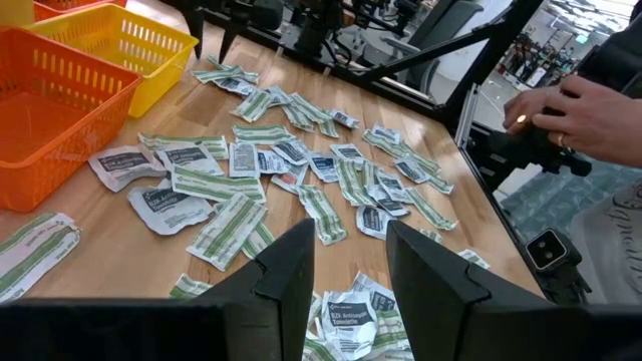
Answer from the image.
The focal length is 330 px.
Tell me which way, left or right, the TCP should go for the orange basket @ (65, 90).
Left, judging by the image.
Vertical offset of the orange basket @ (65, 90) w.r.t. gripper axis, end-effector frame. (in cm)
Approximately 3.4 centimetres up.
How far should I advance the hand so its fingertips are level with the orange basket @ (65, 90)? (in cm)
Approximately 22.4 centimetres.
